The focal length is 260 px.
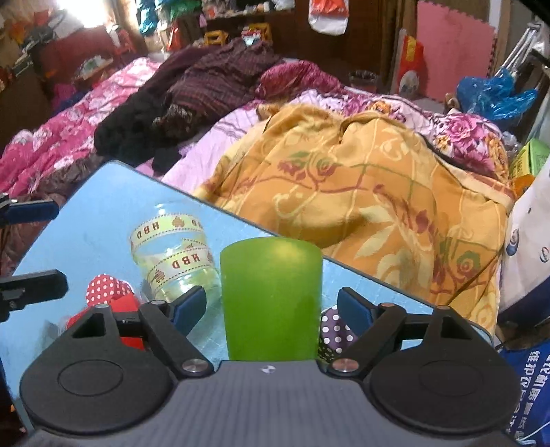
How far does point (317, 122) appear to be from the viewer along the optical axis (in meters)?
0.83

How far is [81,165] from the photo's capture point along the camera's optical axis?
2.819ft

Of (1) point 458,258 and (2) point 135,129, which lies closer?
(1) point 458,258

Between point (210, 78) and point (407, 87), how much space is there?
175.6 cm

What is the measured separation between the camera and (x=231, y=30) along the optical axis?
84.00 inches

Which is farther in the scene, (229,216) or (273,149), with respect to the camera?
(273,149)

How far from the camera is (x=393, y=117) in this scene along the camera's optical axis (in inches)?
29.88

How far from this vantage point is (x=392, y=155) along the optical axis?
1.776 ft

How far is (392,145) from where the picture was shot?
1.868ft

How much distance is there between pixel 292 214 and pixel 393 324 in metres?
0.42

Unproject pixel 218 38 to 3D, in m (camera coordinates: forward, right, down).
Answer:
(2.055, -0.552, -1.957)

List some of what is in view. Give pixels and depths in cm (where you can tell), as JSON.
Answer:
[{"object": "light blue tabletop", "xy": [102, 192], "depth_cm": 32.3}, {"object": "red polka-dot paper cup", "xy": [106, 289], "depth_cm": 19.3}, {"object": "green cup", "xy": [271, 295], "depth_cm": 13.0}, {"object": "clear plastic cup", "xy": [171, 254]}, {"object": "purple polka-dot cup", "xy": [331, 330], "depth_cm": 15.8}]

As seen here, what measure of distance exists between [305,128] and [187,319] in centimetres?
79.6

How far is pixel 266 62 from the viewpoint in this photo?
104.6cm

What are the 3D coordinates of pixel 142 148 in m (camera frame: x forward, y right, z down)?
(0.874, -0.502, -0.316)

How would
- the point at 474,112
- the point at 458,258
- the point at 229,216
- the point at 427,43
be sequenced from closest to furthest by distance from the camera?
the point at 229,216 → the point at 458,258 → the point at 474,112 → the point at 427,43

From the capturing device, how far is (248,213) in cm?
53.9

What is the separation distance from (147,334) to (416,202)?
53.4 centimetres
